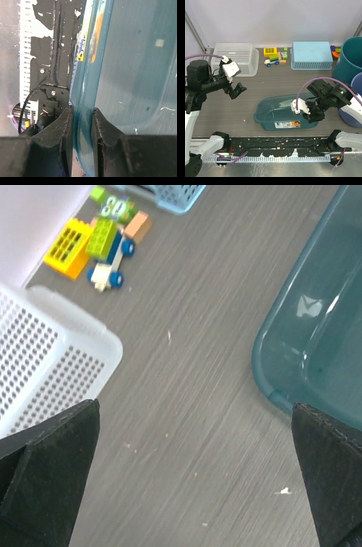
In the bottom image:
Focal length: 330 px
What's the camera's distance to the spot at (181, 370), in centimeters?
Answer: around 52.3cm
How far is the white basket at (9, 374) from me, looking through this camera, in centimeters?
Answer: around 49.4cm
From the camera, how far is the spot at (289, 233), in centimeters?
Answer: around 52.8cm
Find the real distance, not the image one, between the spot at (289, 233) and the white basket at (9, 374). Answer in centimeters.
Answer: around 49.1cm
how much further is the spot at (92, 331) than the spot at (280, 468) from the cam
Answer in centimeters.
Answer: around 11.2cm
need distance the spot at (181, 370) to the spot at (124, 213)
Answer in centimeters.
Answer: around 32.3cm
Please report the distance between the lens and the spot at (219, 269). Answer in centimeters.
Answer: around 54.9cm
